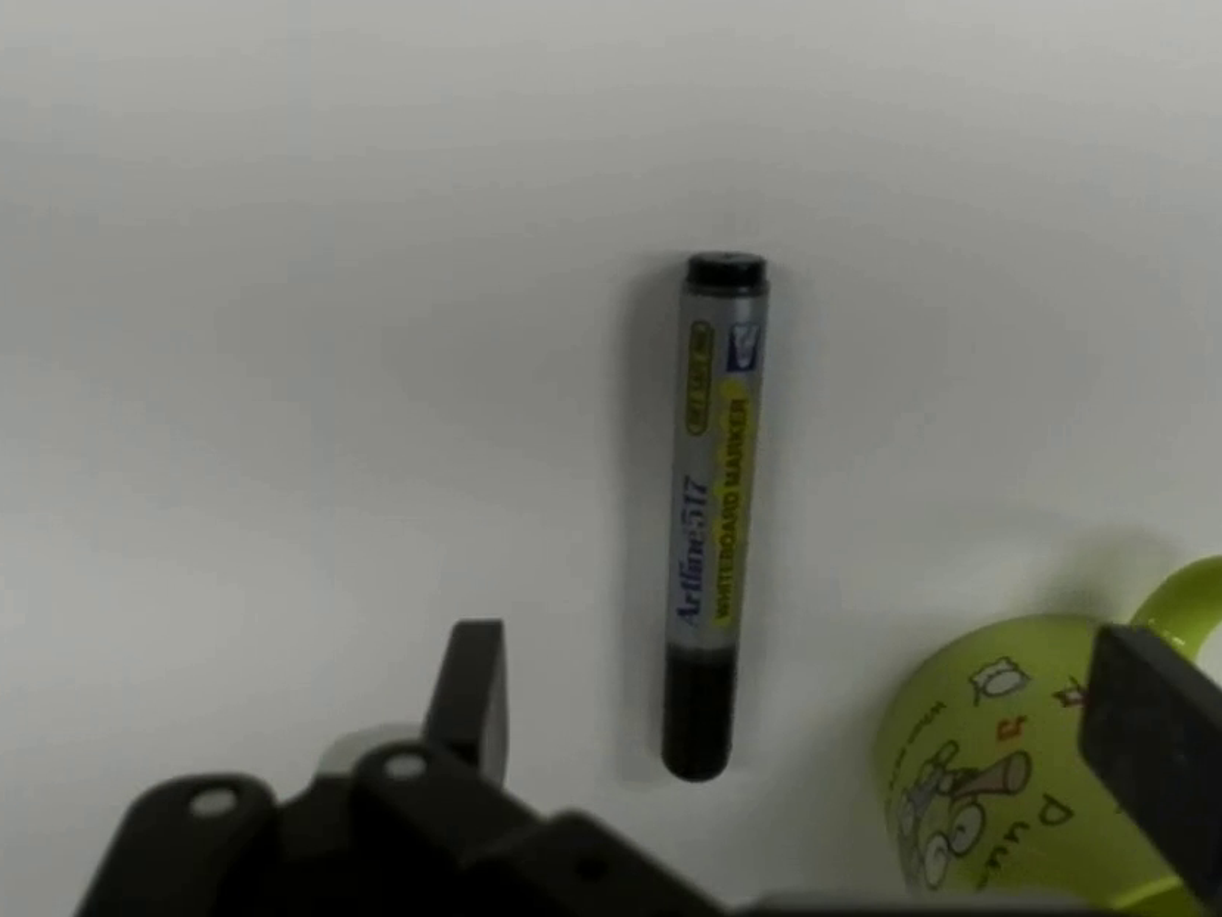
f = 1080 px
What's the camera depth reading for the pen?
In camera coordinates, the pen has a depth of 239 mm.
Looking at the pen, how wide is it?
The physical width of the pen comes out to 18 mm.
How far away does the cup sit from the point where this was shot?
The range from the camera to the cup is 230 mm.
